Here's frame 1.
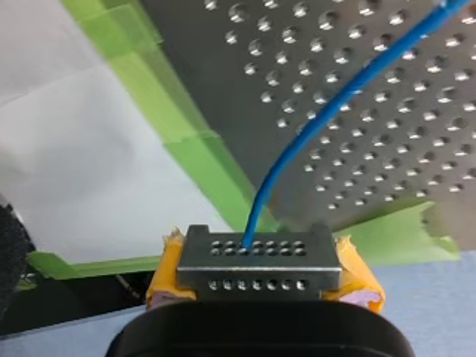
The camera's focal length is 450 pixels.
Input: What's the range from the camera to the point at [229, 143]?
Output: 11.7 inches
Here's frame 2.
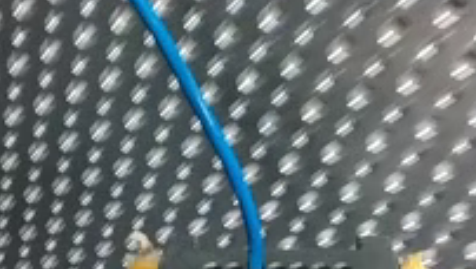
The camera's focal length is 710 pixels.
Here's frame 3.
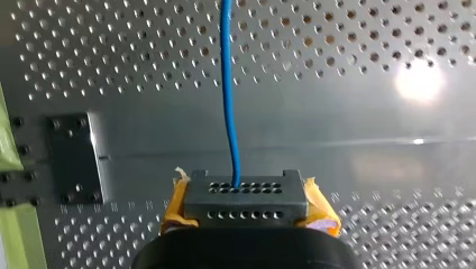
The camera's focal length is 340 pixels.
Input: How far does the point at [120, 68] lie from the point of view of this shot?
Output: 13.6 inches
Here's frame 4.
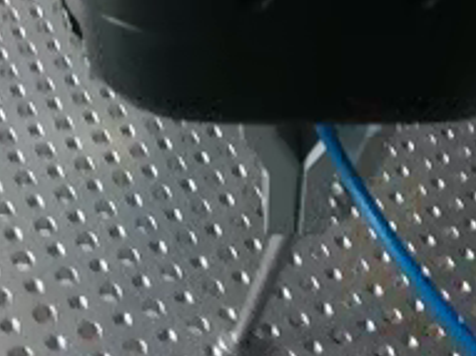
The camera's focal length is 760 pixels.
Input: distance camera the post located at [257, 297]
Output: 11.3 inches
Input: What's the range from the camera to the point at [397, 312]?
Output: 13.6 inches
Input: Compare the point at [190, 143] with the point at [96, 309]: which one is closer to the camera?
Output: the point at [96, 309]
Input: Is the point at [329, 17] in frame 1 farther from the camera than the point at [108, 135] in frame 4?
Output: no
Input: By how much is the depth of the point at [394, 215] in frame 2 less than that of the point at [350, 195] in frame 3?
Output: 2.2 inches
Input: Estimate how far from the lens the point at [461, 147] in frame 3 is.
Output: 12.9 inches
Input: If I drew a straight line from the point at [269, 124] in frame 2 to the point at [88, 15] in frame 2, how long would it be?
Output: 3.3 inches
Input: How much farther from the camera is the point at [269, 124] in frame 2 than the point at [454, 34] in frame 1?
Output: 3.1 inches
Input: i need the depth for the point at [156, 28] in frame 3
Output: 13.1 inches
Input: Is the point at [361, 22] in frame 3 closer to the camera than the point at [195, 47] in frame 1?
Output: no
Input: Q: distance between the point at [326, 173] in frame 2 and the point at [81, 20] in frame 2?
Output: 4.6 inches
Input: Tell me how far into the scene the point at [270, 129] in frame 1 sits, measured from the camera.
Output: 11.0 inches
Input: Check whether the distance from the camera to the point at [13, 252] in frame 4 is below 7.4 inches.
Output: no
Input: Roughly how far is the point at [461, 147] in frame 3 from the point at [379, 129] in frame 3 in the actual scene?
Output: 3.1 inches
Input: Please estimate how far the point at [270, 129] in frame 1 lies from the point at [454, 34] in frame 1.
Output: 4.5 inches
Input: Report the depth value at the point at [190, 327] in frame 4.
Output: 12.8 inches
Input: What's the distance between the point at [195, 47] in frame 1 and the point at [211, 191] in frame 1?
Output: 4.8 inches
